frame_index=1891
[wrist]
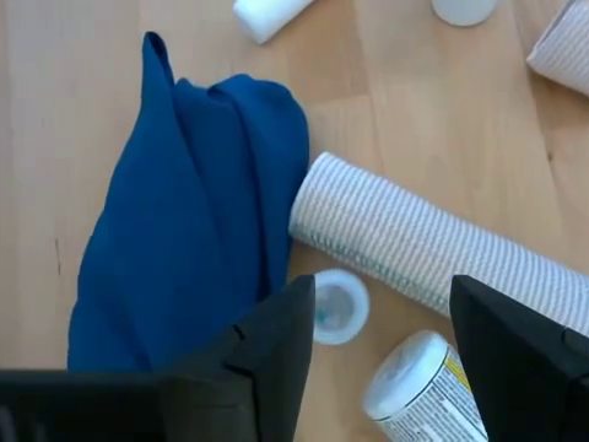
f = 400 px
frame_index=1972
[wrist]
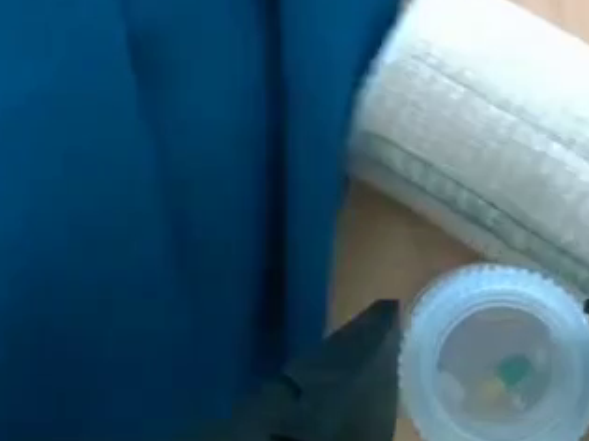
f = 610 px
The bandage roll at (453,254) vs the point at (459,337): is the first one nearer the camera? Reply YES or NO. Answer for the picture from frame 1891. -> NO.
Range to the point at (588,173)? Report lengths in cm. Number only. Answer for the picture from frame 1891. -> 20.8
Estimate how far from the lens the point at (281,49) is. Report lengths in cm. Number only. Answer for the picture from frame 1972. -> 9.6
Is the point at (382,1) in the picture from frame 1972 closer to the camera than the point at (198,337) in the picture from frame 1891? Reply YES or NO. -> YES.
